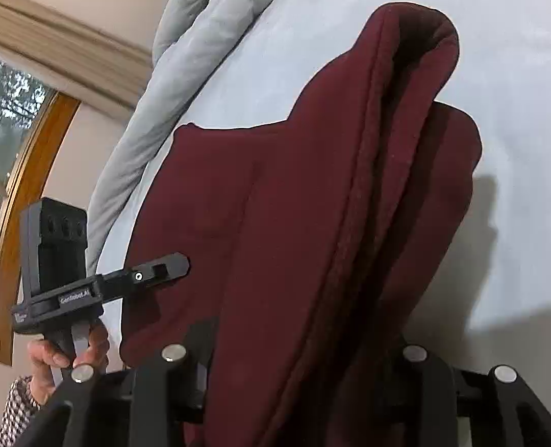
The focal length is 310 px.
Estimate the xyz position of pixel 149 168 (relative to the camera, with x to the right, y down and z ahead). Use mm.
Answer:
(-348, -149, 810)

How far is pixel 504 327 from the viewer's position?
6.14 inches

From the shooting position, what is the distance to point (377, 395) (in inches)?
2.68

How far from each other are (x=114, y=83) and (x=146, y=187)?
845mm

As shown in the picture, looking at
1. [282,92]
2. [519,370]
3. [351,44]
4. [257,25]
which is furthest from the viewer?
[257,25]

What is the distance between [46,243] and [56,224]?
2.2cm

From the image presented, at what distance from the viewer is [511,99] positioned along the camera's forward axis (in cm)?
18.9

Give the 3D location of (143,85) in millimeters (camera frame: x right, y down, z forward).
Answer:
(-637, -646, 1303)

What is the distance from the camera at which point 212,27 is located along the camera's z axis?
0.677 meters

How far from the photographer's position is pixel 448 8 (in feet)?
0.853

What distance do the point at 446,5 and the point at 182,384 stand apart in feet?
1.373

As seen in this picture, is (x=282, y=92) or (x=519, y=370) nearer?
(x=519, y=370)

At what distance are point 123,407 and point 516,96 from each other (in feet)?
1.001

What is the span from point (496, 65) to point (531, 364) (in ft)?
0.807

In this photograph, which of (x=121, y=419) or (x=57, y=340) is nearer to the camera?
(x=121, y=419)

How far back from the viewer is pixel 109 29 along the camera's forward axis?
48.50 inches

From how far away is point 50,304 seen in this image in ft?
0.686

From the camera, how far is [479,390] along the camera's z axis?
63 millimetres

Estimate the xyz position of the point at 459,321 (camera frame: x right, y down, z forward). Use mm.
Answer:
(125, 68, 182)

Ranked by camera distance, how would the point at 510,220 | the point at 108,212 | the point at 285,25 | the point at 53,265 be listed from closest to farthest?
the point at 510,220
the point at 53,265
the point at 285,25
the point at 108,212

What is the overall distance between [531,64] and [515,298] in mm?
197

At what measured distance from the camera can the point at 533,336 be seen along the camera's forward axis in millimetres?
138

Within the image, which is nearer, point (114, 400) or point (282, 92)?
point (114, 400)
